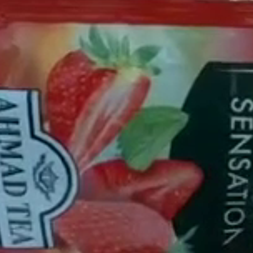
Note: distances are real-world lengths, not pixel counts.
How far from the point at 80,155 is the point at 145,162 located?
1.1cm

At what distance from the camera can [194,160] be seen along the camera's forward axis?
90 millimetres

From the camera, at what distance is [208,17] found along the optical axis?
84mm

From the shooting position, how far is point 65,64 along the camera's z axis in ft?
0.29

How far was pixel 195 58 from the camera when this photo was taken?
8.6cm

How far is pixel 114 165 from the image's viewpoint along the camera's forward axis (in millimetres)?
92

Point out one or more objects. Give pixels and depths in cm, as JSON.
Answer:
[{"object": "flat red foil strawberry sachet", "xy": [130, 147], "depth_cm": 9.1}]

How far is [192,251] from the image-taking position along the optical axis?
0.09 m

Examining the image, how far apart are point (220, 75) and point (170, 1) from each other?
0.045ft

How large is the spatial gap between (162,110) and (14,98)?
24 mm

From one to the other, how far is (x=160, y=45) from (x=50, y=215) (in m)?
0.04

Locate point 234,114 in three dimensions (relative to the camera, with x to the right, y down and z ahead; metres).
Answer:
(0.018, -0.002, 0.087)

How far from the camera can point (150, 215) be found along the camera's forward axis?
0.09 m

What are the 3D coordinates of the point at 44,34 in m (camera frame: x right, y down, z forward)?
(-0.012, -0.014, 0.088)

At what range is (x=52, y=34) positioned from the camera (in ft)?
0.29
